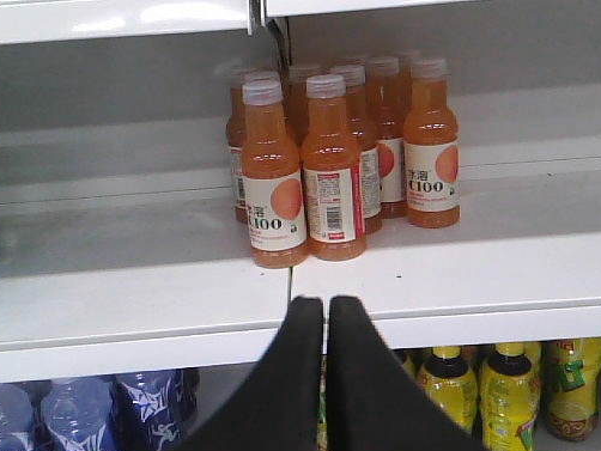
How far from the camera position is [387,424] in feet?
0.245

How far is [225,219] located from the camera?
785 mm

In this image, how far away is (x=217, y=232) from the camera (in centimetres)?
74.8

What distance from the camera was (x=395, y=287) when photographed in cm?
58.4

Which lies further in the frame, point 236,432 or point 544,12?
point 544,12

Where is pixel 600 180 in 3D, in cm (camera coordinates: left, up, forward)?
(-40.7, 6.2, 79.1)

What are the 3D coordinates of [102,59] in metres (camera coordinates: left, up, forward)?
(0.264, 0.223, 0.795)

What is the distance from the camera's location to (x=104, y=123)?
0.830m

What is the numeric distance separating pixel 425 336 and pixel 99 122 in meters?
0.543

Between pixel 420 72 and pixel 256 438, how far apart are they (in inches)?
24.58

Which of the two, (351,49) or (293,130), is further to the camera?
(351,49)

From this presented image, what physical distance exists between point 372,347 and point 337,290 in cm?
49.8

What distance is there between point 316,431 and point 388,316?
47.5 centimetres

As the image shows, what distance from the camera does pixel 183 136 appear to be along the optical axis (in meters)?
0.834

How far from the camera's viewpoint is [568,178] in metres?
0.806

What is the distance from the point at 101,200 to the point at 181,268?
0.865 ft

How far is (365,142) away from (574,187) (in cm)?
32.2

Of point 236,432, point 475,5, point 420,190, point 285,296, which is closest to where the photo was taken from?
point 236,432

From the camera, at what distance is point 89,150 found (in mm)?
844

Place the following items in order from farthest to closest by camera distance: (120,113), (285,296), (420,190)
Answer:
(120,113) > (420,190) > (285,296)

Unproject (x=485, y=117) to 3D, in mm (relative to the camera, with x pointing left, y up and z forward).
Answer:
(-258, 151, 814)

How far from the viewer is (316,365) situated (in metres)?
0.091

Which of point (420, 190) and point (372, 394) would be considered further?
point (420, 190)
